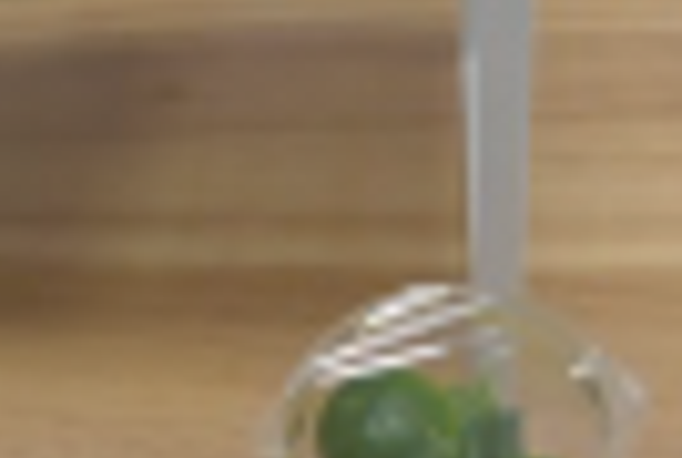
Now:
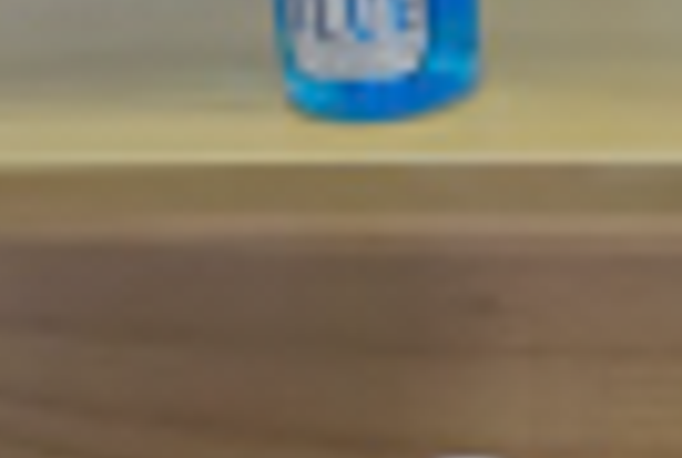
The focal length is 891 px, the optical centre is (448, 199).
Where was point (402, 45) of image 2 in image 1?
out of view
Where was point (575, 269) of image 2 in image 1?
[266, 55]
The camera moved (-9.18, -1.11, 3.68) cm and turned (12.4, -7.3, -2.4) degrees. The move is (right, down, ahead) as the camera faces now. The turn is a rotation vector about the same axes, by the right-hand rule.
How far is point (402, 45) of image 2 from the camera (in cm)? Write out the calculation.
Same point in image 1: out of view, so can't triangulate
Estimated depth ≈ 15.6 cm
